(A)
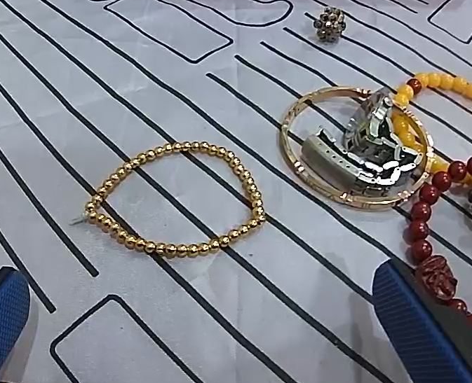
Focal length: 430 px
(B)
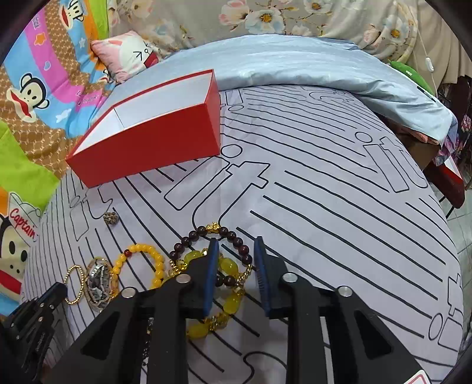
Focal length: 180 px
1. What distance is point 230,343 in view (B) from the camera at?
95 millimeters.
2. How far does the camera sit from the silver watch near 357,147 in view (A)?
158 millimeters.
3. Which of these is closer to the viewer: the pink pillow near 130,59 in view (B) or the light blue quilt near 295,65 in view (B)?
The light blue quilt.
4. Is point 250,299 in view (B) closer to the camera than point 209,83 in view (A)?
Yes.
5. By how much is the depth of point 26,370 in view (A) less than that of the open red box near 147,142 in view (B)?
66 millimeters.
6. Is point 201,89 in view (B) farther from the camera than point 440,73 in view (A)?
Yes.
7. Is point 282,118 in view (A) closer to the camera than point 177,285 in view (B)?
No.
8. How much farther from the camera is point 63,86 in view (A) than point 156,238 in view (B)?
28 millimeters.
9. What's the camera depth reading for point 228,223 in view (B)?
151 millimeters.
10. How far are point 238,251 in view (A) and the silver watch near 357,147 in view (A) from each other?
60 millimeters.
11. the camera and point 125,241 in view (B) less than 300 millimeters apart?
Yes.
